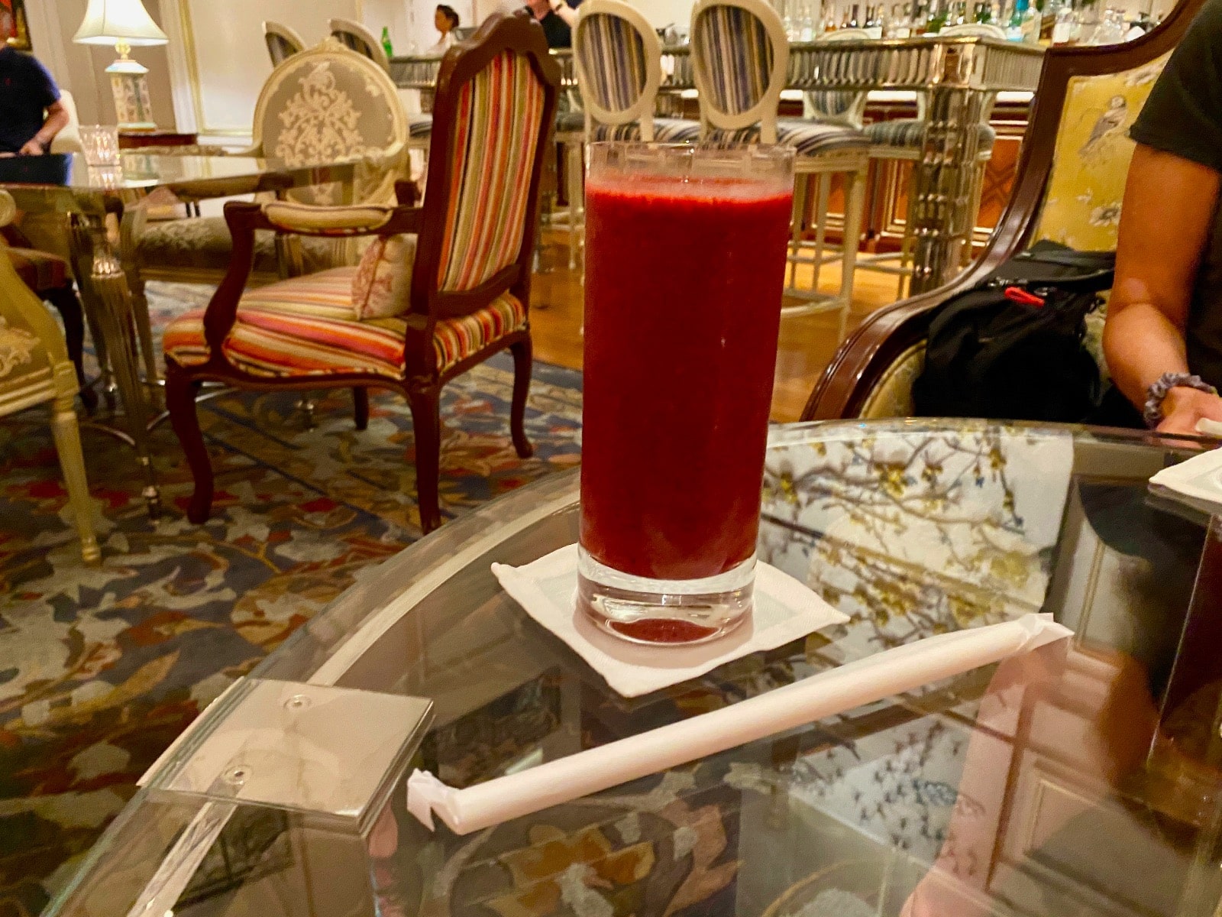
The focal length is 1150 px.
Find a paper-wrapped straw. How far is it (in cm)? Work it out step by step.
Pixel: (725, 727)
Edge pixels: (421, 819), (1067, 629)
Span in the image = √((1067 - 421)² + (819 - 629)²) = 673 px
Real span ≈ 19.9 cm
Distance from the camera = focal length · real span / span in the image = 1150 · 19.9 / 673 = 34.0 cm
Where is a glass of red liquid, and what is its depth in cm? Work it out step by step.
Pixel: (677, 382)
Edge pixels: (663, 642), (692, 147)
Span in the image = √((692 - 663)² + (642 - 147)²) = 496 px
Real span ≈ 15.2 cm
Distance from the camera = focal length · real span / span in the image = 1150 · 15.2 / 496 = 35.2 cm
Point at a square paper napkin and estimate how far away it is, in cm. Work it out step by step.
Pixel: (666, 662)
Edge pixels: (502, 586), (847, 620)
Span in the image = √((847 - 502)² + (620 - 586)²) = 347 px
Real span ≈ 11.6 cm
Distance from the camera = focal length · real span / span in the image = 1150 · 11.6 / 347 = 38.4 cm
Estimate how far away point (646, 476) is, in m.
0.36
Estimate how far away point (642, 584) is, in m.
0.37
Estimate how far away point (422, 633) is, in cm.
39.8
